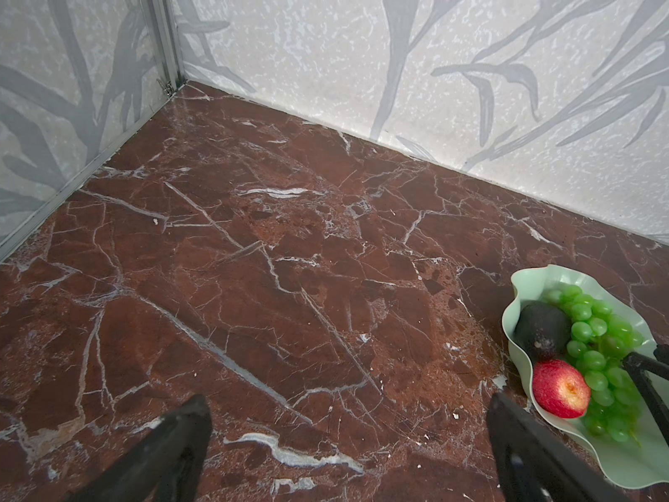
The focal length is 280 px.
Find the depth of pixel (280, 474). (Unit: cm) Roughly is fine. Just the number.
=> 24
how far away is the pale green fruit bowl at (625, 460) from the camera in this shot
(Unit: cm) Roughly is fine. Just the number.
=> 27
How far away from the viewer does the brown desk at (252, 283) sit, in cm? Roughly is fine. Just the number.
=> 33
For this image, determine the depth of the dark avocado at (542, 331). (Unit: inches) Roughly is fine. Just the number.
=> 13
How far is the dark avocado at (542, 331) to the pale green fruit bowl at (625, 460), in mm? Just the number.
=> 127
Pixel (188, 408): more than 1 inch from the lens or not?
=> Yes
